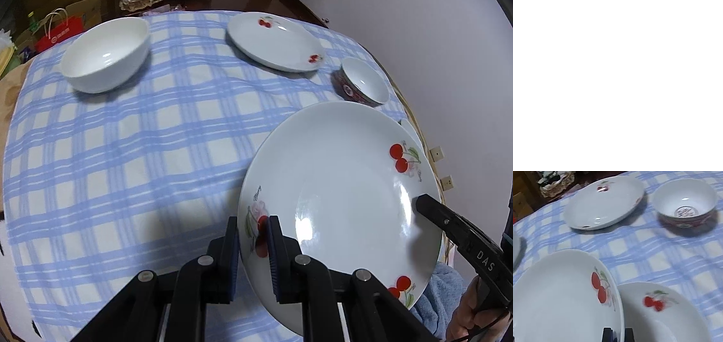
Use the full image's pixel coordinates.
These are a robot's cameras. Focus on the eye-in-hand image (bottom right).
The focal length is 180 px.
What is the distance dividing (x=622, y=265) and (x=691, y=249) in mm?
110

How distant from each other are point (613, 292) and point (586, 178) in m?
1.462

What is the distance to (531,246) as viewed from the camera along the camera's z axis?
40.2cm

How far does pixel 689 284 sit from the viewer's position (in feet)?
0.786

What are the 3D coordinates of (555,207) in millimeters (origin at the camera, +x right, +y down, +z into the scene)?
(-167, -136, 465)

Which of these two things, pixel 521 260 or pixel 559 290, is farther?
pixel 521 260

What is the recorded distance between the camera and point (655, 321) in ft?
0.730

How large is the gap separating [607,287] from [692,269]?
0.501ft

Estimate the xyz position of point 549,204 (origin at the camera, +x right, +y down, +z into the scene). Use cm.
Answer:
(-19.5, -15.3, 49.0)

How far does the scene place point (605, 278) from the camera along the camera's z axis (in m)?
0.142

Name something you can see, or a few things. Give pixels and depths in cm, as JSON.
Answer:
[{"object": "large white cherry plate", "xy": [554, 318], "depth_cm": 16.9}]

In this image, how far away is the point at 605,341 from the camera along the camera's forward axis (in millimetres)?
94

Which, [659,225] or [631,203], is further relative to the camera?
[631,203]

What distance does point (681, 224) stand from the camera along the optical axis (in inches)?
10.74

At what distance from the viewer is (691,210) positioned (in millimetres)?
319

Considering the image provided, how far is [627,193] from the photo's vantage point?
417 millimetres

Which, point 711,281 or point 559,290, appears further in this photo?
point 711,281

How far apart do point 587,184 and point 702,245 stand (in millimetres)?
1072
